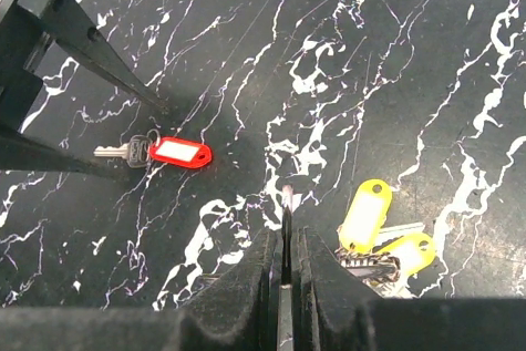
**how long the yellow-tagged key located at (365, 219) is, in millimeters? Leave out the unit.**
47

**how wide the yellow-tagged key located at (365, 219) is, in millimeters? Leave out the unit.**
23

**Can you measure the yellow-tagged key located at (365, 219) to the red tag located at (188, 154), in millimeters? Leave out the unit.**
132

